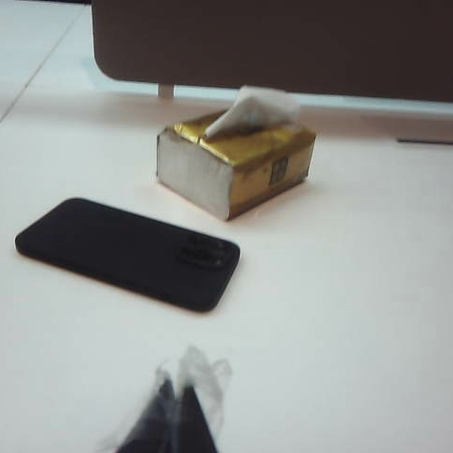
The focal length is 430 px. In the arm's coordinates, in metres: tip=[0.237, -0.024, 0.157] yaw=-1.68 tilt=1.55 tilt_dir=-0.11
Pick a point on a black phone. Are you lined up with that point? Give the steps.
Black phone: pixel (129, 251)
Spot straight below the gripper: below the image
Gap right in the image ≈ -0.051 m
Gap up in the image ≈ 0.210 m
Image right, in the arm's axes = (cos(yaw), sin(yaw)) = (cos(-1.68), sin(-1.68)) = (-0.109, -0.994)
Image up, in the arm's axes = (-sin(yaw), cos(yaw)) = (0.994, -0.109)
Move = gap right × image right + gap up × image up = -0.051 × (-0.109, -0.994) + 0.210 × (0.994, -0.109) = (0.214, 0.028) m
Goal = tip + move = (0.237, -0.024) + (0.214, 0.028) = (0.451, 0.004) m
Length of the move = √(0.214² + 0.028²) = 0.216 m
Lined up (within 0.02 m)? 0.216 ≥ 0.02, so no
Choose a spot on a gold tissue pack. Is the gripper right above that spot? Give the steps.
Gold tissue pack: pixel (233, 163)
Spot straight below the gripper: below the image
Gap right in the image ≈ 0.025 m
Gap up in the image ≈ 0.278 m
Image right, in the arm's axes = (cos(yaw), sin(yaw)) = (cos(-1.68), sin(-1.68)) = (-0.109, -0.994)
Image up, in the arm's axes = (-sin(yaw), cos(yaw)) = (0.994, -0.109)
Move = gap right × image right + gap up × image up = 0.025 × (-0.109, -0.994) + 0.278 × (0.994, -0.109) = (0.274, -0.055) m
Goal = tip + move = (0.237, -0.024) + (0.274, -0.055) = (0.511, -0.079) m
Length of the move = √(0.274² + (-0.055)²) = 0.279 m
Lined up (within 0.02 m)? 0.279 ≥ 0.02, so no
